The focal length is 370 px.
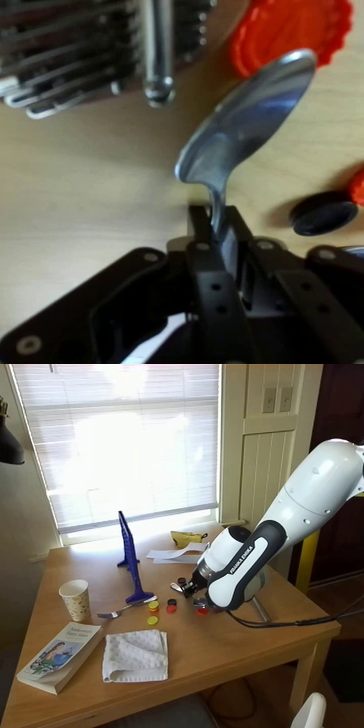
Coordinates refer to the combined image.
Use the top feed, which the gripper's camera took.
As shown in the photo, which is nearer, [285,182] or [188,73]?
[188,73]

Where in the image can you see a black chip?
[325, 215]

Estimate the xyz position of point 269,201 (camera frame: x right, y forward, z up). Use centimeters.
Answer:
(4.1, 18.2, -0.9)

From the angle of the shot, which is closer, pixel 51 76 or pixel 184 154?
pixel 51 76

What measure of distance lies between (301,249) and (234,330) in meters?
0.169

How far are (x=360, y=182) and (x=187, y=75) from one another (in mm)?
101

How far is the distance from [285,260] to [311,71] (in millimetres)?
58

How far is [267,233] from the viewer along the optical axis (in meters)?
0.210

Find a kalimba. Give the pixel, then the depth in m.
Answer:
[64, 55], 0.082 m

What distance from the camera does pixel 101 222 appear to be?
0.560 ft

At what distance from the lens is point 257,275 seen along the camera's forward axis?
120mm

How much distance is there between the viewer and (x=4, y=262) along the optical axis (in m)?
0.184

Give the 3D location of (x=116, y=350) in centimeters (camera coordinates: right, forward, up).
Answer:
(-1.8, 10.2, -4.7)

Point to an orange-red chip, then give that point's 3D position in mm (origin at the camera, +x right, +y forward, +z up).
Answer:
(293,30), at (30, 104, 41)

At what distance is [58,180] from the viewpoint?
141 mm

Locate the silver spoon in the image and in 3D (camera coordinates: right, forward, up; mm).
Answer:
(249, 119), at (21, 118, 20)

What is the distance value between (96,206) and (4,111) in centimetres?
6.2

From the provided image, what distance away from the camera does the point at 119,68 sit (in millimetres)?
87

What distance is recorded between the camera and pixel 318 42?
0.355 feet

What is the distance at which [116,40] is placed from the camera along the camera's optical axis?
0.270 feet

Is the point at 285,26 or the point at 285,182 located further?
the point at 285,182
